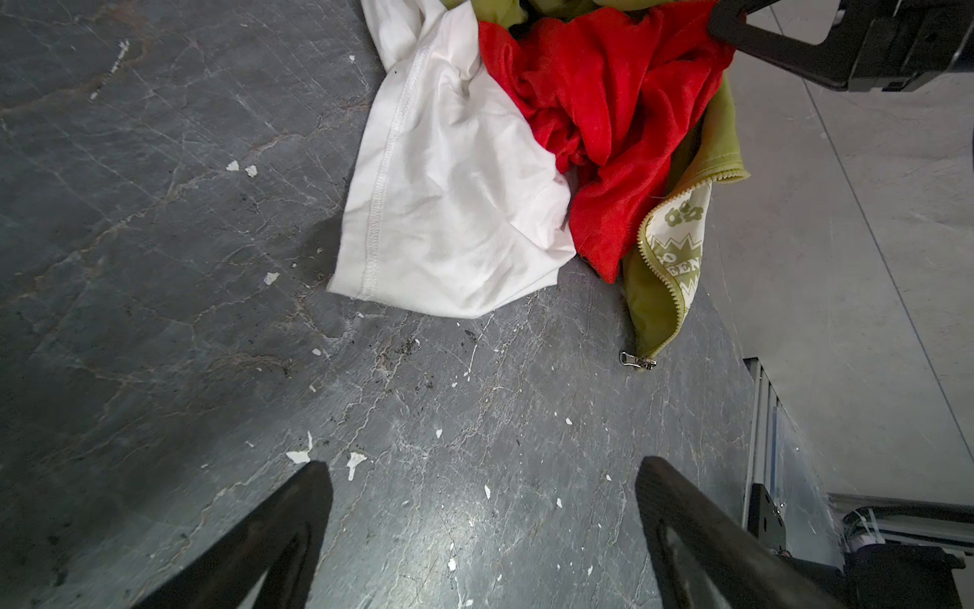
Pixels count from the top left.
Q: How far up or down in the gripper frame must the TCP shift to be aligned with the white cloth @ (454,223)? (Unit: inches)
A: 1.1 up
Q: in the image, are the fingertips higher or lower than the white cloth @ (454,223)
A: Lower.
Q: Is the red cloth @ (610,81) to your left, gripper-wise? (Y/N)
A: N.
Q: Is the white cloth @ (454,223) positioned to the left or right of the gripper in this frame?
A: left
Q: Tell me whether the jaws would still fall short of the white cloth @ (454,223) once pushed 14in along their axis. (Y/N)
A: N.
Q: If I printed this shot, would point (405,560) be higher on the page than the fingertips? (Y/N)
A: N.
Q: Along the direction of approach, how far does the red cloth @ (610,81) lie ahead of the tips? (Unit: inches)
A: 8.4
